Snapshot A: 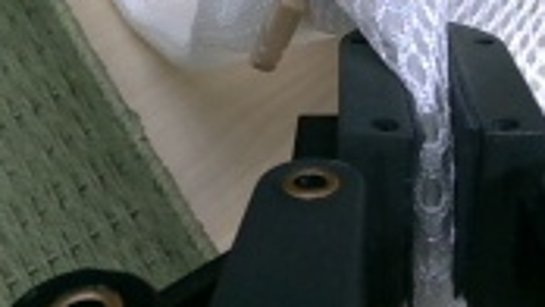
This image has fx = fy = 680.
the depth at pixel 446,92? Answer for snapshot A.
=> approx. 98 millimeters
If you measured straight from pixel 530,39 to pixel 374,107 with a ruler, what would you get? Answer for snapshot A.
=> approx. 80 millimeters
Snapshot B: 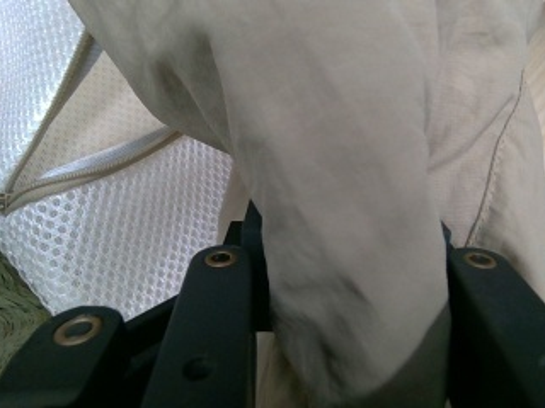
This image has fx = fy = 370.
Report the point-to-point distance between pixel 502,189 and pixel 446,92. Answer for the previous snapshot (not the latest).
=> approx. 22 millimeters
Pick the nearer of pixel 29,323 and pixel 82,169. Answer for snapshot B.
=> pixel 29,323
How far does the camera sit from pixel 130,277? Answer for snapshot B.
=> approx. 170 millimeters
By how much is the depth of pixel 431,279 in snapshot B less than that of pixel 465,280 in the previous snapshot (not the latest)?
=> 21 millimeters
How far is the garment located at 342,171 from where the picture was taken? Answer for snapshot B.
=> approx. 66 millimeters
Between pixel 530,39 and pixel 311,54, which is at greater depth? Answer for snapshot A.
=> pixel 311,54
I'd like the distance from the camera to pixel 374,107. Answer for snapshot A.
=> approx. 90 millimeters
